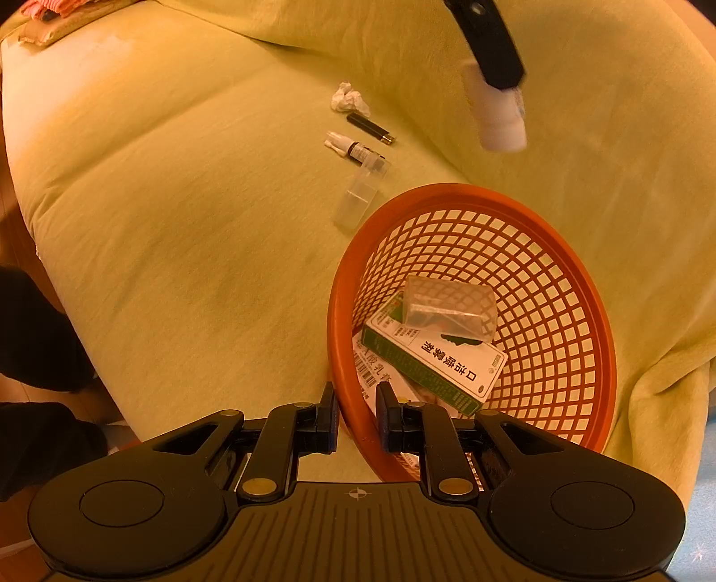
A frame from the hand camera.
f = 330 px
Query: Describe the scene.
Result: A black gripper is at an orange basket holding boxes and a clear plastic container, on a surface covered with yellowish fabric. A few small items, including a crumpled white piece and a small white tube, lie beyond the basket. Another black tool tip at the top is near a white, bottle-like object, and someone's dark-clothed legs or feet show at the left.
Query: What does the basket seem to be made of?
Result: It seems to be made of plastic.
Query: What's the depth to pixel x=82, y=185?
Result: 0.275 metres
Query: Estimate the true distance between pixel x=104, y=215 and the point located at x=351, y=148.
Result: 0.322 metres
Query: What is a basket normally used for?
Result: It is normally used for holding or carrying things.
